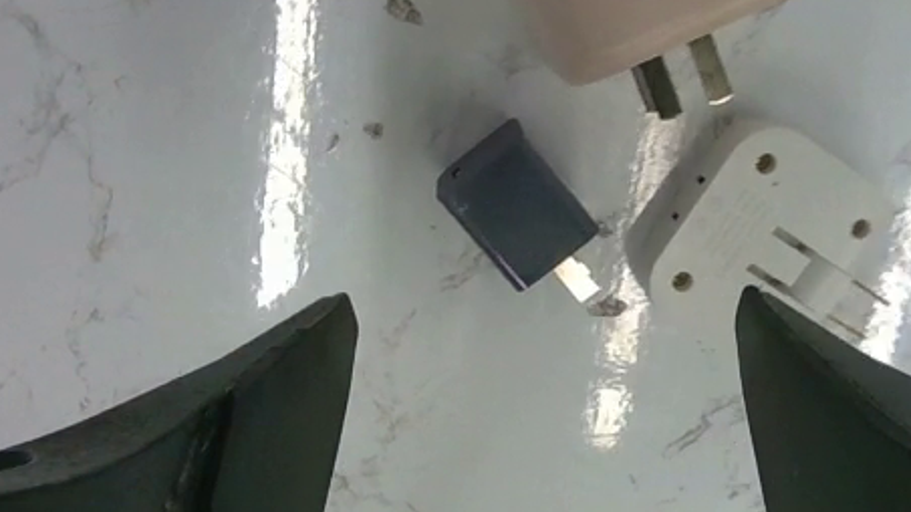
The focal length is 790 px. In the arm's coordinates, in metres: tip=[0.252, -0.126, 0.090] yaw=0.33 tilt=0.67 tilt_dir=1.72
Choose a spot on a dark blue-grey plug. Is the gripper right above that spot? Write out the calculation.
Dark blue-grey plug: pixel (502, 194)
Going straight down, the gripper lands at: (518, 249)
Gap right in the image ≈ -0.004 m
Gap up in the image ≈ 0.014 m
Image right, in the arm's axes = (cos(yaw), sin(yaw)) = (cos(0.33), sin(0.33)) = (0.946, 0.324)
Image up, in the arm's axes = (-sin(yaw), cos(yaw)) = (-0.324, 0.946)
Move = gap right · image right + gap up · image up = -0.004 · (0.946, 0.324) + 0.014 · (-0.324, 0.946) = (-0.008, 0.012) m
Target = tip + move = (0.252, -0.126) + (-0.008, 0.012) = (0.244, -0.114) m
Length of the move = √((-0.008)² + 0.012²) = 0.014 m
Lined up (within 0.02 m)? 0.014 < 0.02, so yes
